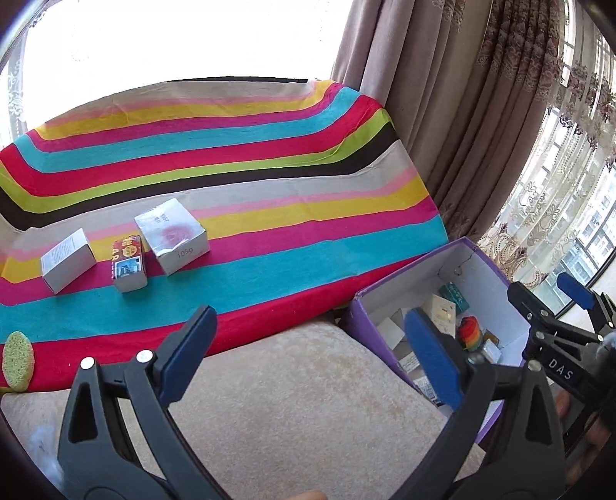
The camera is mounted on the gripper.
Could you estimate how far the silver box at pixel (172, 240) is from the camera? 22.6 cm
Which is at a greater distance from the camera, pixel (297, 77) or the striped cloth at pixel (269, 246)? pixel (297, 77)
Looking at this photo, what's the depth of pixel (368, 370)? 16.7 cm
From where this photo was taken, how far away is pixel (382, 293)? 32.3 cm
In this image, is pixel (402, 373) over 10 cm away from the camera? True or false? true
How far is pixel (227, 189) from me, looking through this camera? 36.9 cm
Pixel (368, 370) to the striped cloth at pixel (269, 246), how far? 18.9 cm
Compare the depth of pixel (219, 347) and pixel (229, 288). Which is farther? pixel (229, 288)
